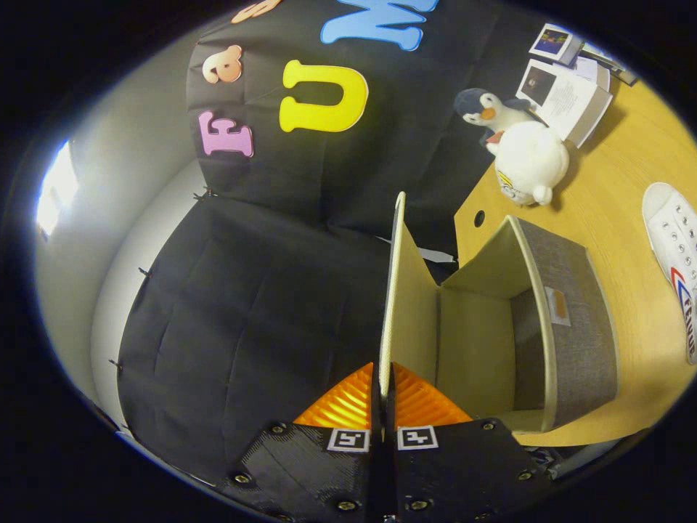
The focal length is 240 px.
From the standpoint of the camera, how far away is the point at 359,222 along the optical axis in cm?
109.1

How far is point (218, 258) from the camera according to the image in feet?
2.98

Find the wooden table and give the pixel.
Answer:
(629, 211)

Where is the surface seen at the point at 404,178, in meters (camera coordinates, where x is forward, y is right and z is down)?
(0.818, 0.199, -0.357)

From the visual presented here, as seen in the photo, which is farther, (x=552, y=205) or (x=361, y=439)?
(x=552, y=205)

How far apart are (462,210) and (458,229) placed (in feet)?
0.29

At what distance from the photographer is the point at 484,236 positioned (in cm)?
60.3

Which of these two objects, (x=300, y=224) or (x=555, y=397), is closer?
(x=555, y=397)

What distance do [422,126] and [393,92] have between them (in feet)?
0.53

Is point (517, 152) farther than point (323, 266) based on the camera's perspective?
No

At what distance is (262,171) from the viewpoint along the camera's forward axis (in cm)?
96.5

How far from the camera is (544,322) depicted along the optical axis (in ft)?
0.41

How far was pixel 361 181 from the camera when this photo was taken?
0.89m

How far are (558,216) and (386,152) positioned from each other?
0.62 meters

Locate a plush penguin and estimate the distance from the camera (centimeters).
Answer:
(520,149), 28.7 centimeters

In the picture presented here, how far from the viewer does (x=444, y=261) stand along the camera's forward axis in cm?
109.2

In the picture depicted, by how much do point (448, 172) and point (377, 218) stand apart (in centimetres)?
39.8

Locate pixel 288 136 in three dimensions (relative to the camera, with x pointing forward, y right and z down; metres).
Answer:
(0.785, -0.248, -0.548)

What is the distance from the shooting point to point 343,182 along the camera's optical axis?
0.92 m
